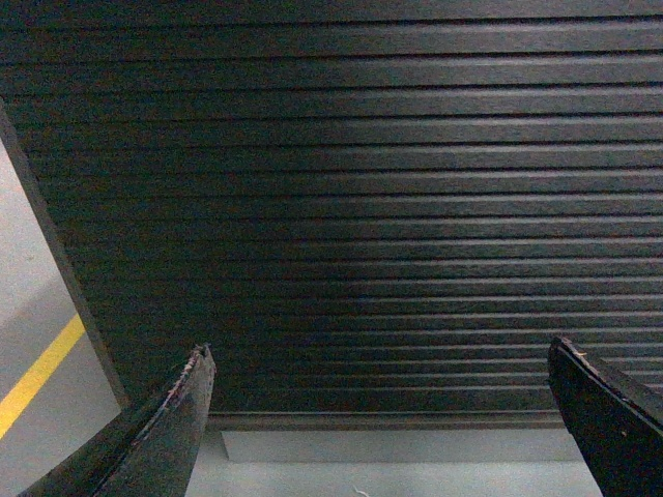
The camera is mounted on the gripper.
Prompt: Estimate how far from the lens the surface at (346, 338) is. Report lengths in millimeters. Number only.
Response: 468

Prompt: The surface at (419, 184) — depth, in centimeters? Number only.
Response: 37.1

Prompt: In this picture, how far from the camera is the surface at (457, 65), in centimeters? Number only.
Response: 32.4

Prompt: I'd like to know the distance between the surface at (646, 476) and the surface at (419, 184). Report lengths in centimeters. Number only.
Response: 31.8

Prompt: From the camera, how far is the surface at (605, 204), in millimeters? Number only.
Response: 379

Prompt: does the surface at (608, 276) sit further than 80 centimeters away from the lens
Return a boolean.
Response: False

